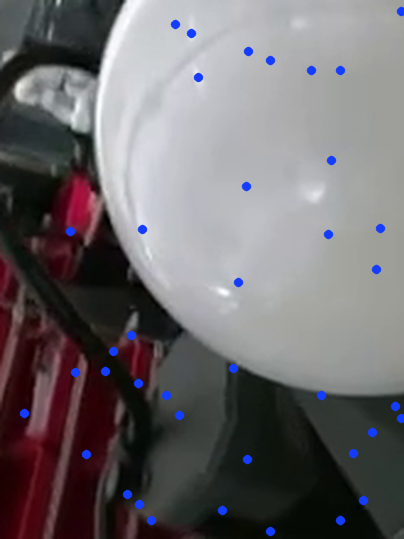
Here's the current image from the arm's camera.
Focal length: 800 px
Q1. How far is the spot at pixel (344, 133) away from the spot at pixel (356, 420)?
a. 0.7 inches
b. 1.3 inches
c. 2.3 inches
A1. b

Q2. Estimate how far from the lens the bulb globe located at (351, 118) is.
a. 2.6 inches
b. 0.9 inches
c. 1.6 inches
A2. a

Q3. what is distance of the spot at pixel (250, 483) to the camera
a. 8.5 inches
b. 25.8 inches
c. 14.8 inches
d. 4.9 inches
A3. a

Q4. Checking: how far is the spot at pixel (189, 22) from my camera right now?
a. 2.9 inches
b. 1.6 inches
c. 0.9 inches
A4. a

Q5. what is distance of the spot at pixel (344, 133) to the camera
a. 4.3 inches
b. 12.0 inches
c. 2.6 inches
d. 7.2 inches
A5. c

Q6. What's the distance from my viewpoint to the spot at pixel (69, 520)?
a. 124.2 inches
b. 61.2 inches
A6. a

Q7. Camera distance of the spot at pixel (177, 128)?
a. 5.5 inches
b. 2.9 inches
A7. b

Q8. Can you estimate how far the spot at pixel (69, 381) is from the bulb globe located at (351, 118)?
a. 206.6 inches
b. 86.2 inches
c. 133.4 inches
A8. c

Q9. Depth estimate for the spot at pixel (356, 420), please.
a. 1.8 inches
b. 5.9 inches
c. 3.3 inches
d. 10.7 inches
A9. c

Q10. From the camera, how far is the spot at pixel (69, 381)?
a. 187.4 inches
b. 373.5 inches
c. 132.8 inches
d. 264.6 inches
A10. c

